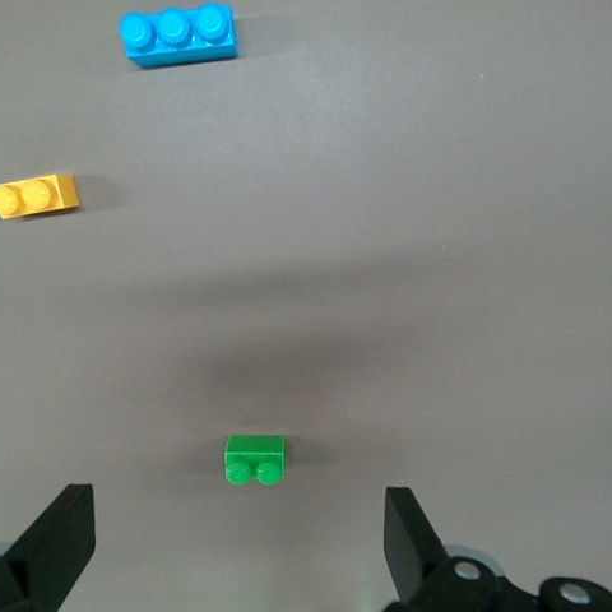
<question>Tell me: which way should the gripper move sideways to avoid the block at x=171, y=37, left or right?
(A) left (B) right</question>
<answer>(B) right</answer>
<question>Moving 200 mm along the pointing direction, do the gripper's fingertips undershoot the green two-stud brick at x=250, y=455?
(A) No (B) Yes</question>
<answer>(B) Yes</answer>
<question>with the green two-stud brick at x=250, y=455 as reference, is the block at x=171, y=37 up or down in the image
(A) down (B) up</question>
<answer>(B) up</answer>
